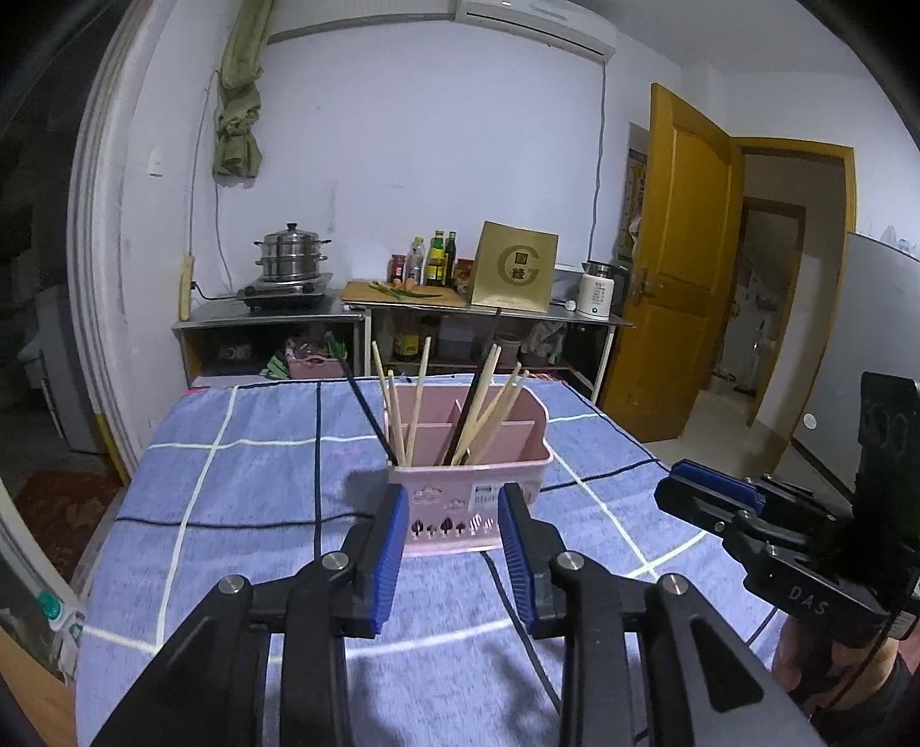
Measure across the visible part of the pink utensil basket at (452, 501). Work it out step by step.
True size ≈ 14.1 cm
Edges: (388, 472), (551, 459)
Size in pixels = √((551 - 388)² + (472 - 459)²) = 164 px
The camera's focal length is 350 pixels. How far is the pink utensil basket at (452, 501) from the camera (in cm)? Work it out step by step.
Depth = focal length × true size / size in pixels = 350 × 14.1 / 164 = 30.1 cm
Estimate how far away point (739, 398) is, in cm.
288.3
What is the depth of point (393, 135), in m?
1.235
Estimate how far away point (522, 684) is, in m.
0.208
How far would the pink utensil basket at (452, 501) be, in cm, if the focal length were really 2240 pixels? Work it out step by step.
Depth = focal length × true size / size in pixels = 2240 × 14.1 / 164 = 192.6 cm
